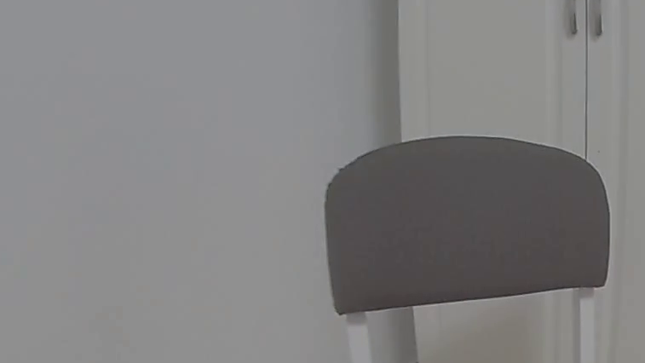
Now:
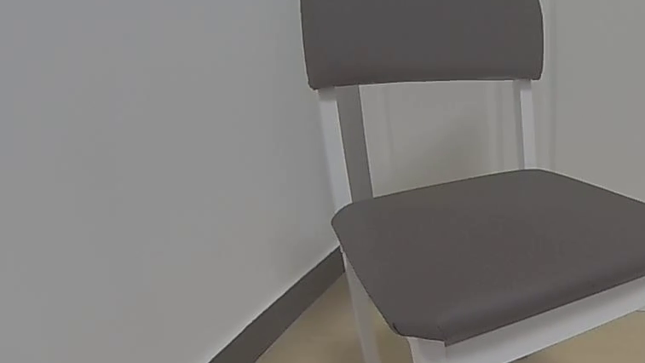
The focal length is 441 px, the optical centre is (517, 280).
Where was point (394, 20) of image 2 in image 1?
[436, 237]
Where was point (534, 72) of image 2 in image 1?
[597, 281]
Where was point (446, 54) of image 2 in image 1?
[496, 272]
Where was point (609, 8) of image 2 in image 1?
out of view
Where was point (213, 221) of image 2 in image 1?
out of view
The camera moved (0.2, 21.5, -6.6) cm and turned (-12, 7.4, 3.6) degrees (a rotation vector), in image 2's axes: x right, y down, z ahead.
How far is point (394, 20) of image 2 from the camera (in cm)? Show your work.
Same point in image 1: (436, 237)
Lens distortion: too large to triangulate
Depth by eye ≈ 55.5 cm
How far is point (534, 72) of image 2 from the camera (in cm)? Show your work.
Same point in image 1: (597, 281)
Lens distortion: too large to triangulate
Depth by eye ≈ 71.3 cm
